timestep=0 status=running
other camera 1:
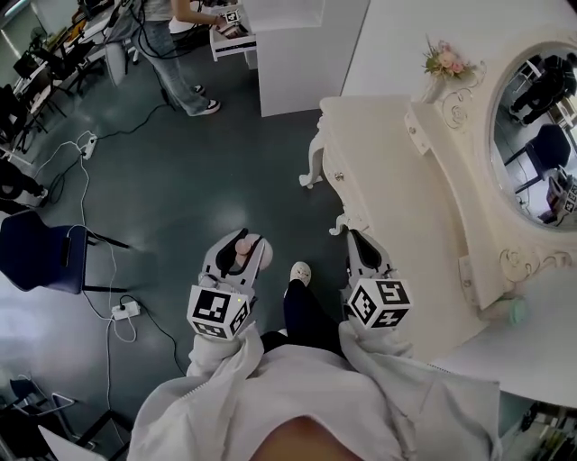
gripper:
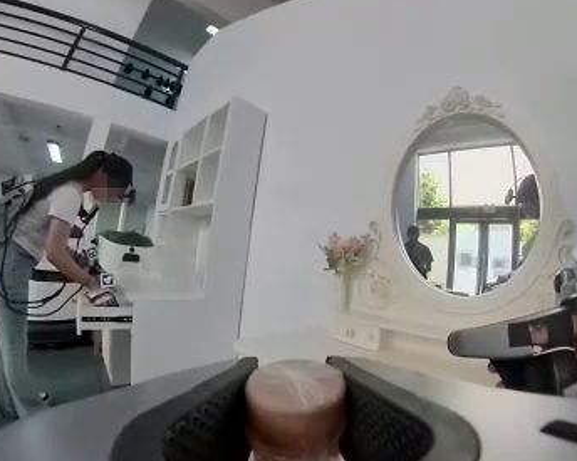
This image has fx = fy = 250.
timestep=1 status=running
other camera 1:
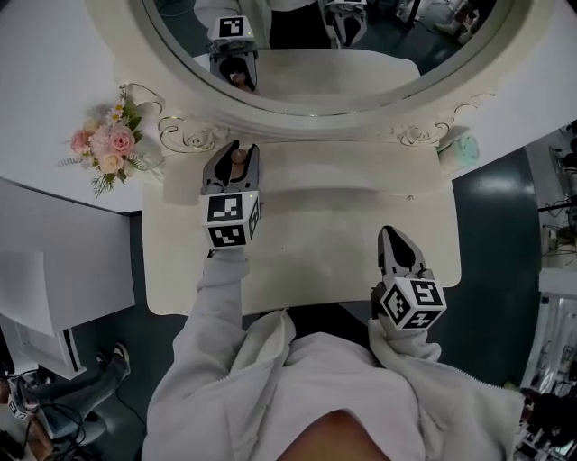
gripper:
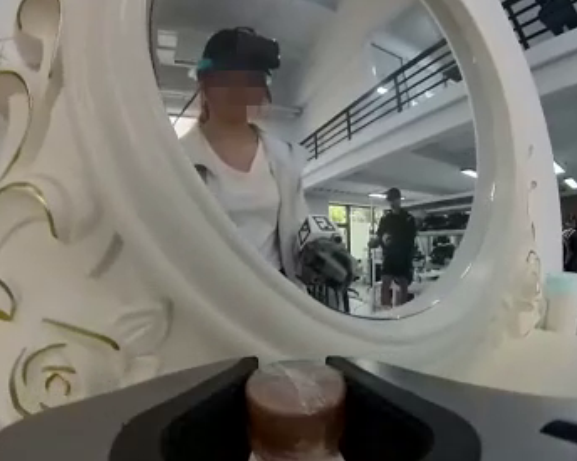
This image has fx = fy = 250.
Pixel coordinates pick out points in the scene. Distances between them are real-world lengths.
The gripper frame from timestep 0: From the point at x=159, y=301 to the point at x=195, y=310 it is 0.6 ft.
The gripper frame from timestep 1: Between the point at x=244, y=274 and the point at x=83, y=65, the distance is 0.5 ft.
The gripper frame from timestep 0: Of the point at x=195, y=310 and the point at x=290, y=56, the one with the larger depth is the point at x=290, y=56.
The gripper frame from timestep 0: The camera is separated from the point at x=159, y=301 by 3.5 ft.
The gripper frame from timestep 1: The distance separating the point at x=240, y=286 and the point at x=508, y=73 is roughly 1.7 ft.
